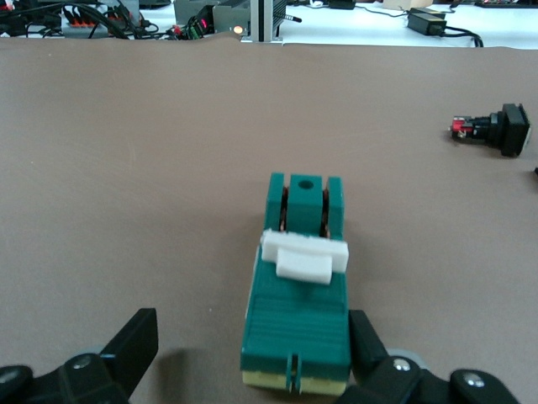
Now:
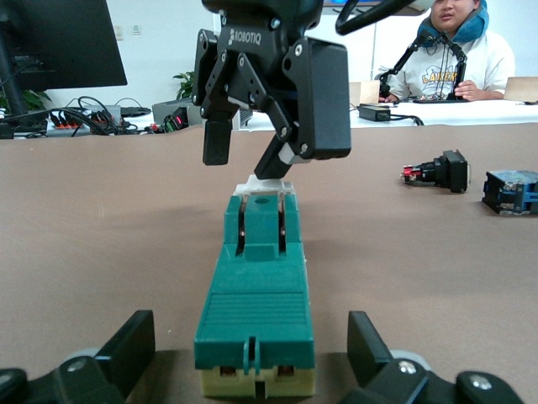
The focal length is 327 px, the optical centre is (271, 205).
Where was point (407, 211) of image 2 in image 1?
[449, 179]
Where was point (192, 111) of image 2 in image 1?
[218, 12]
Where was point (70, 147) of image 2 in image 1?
[89, 55]
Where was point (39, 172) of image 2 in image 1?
[63, 90]
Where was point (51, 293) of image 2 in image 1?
[97, 253]
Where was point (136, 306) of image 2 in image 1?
[177, 276]
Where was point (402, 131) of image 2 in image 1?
[456, 55]
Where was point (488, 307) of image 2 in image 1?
[519, 313]
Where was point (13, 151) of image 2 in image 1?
[30, 56]
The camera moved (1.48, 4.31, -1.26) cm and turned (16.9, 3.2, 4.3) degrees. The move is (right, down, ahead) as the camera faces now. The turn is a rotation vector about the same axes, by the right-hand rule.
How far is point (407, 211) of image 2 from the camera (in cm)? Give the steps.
Same point in image 1: (449, 179)
Lens distortion: small
Corrected for the turn = (449, 179) rotated by (-16.9, -3.2, -4.3) degrees = (429, 263)
Shift in y = 263 - 211 = 52 px
Pixels from centre = 263 - 205 = 58 px
Depth = (focal length * move down - pixels from centre * move ahead) / shift = (327 * 4.31 - 58 * (-1.26)) / 52 = (1409.37 - (-73.08)) / 52 = 1482.45 / 52 = 28.5 cm
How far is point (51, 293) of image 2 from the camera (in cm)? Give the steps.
Same point in image 1: (97, 253)
Lens distortion: small
Corrected for the turn = (97, 253) rotated by (-16.9, -3.2, -4.3) degrees = (62, 379)
Shift in y = 379 - 293 = 86 px
Pixels from centre = 379 - 205 = 174 px
Depth = (focal length * move down - pixels from centre * move ahead) / shift = (327 * 4.31 - 174 * (-1.26)) / 86 = (1409.37 - (-219.24)) / 86 = 1628.61 / 86 = 18.9 cm
